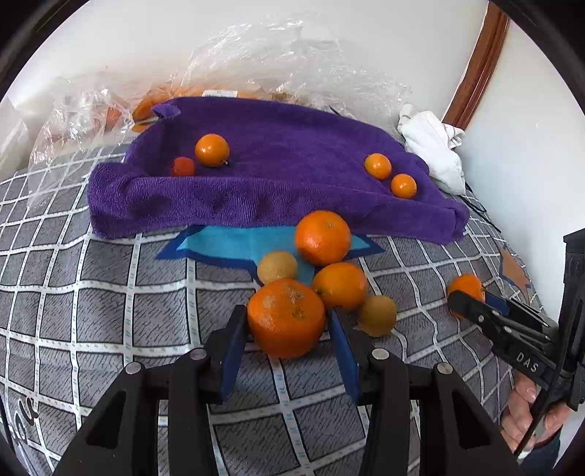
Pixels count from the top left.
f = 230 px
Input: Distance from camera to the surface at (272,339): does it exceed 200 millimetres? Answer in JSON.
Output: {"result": false}
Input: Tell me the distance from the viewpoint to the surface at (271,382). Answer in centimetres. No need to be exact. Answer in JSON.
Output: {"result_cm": 10}
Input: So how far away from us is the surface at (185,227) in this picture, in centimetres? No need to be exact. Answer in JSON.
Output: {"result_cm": 15}
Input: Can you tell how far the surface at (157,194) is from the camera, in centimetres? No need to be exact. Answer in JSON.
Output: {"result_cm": 12}
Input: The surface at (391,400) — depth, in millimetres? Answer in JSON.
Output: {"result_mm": 52}
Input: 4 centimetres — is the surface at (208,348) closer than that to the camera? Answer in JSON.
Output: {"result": false}
